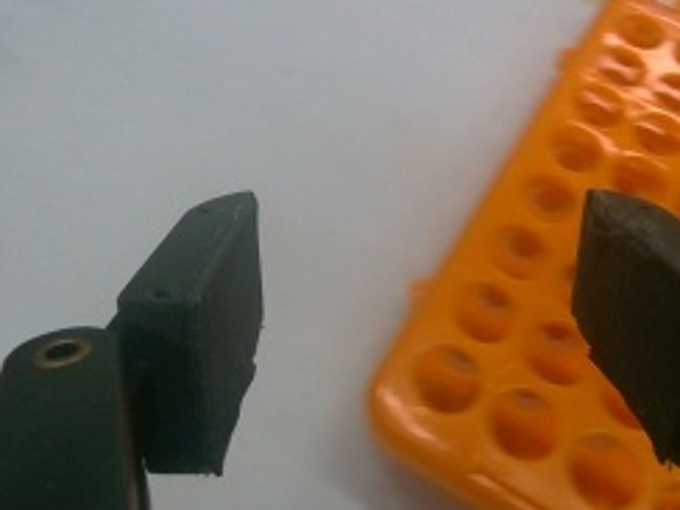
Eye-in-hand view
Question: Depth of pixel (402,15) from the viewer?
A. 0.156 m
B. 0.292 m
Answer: B

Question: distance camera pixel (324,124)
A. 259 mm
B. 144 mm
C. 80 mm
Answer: A

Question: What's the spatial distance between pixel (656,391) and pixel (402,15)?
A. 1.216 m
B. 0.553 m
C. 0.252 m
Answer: C

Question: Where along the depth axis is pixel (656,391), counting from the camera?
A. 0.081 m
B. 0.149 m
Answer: A

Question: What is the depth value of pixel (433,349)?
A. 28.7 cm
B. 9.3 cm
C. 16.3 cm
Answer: C

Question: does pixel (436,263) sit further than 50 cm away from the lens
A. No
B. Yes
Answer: A

